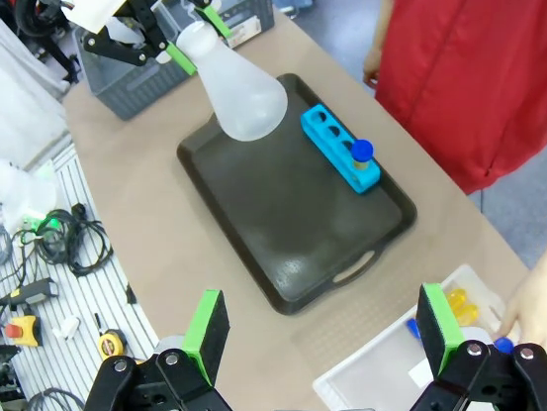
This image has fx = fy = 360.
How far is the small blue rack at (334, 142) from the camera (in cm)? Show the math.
Real size ≈ 17.5 cm
Edge pixels: (307, 110), (372, 184)
Size in the image = √((372 − 307)² + (184 − 110)²) = 98 px
Distance from the camera = focal length × real size / size in the image = 360 × 17.5 / 98 = 64.3 cm
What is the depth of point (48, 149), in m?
1.75
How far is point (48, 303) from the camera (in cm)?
73.1
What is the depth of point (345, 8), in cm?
201.1
